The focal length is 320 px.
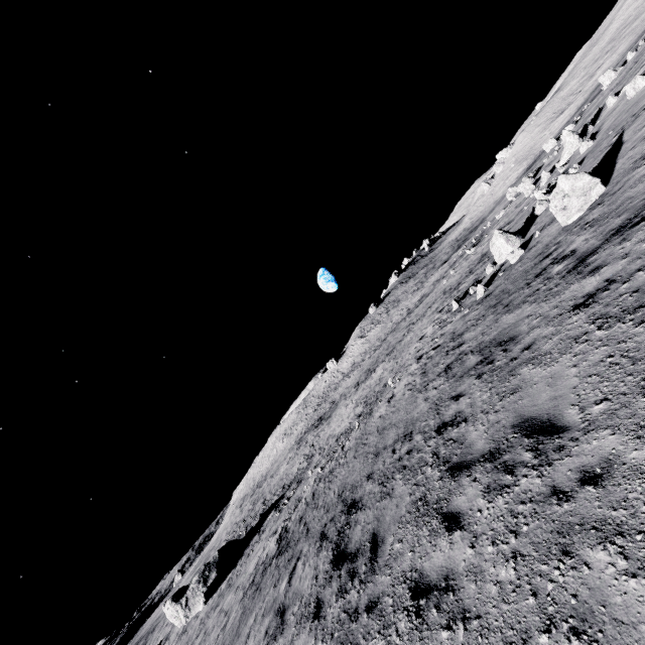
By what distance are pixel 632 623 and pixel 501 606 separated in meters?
1.28

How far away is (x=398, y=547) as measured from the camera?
583 cm

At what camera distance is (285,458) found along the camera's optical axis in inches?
2386

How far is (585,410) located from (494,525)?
1.91 m

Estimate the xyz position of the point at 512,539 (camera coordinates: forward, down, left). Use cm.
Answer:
(377, 254, -222)

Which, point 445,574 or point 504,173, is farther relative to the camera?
point 504,173

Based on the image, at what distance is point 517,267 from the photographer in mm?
13023

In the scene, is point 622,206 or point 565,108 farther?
point 565,108

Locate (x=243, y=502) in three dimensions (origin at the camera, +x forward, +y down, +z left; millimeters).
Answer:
(74000, 41278, 18153)

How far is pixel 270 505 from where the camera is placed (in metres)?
33.0

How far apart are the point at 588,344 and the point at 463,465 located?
292cm

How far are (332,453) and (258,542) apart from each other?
10.4 meters

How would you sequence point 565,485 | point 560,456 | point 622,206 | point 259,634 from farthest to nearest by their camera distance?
1. point 259,634
2. point 622,206
3. point 560,456
4. point 565,485

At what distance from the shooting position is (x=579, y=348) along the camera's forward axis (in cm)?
530

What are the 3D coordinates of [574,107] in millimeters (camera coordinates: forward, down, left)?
(54219, -36174, -42443)

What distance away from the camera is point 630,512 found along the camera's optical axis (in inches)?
113

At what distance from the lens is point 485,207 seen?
74375 millimetres

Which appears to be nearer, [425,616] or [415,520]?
[425,616]

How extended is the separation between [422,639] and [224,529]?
80617mm

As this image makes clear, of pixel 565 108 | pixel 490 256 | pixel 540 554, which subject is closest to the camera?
pixel 540 554

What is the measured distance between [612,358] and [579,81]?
282 ft

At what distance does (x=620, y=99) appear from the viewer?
59.0 ft

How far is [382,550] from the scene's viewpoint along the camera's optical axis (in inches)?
247
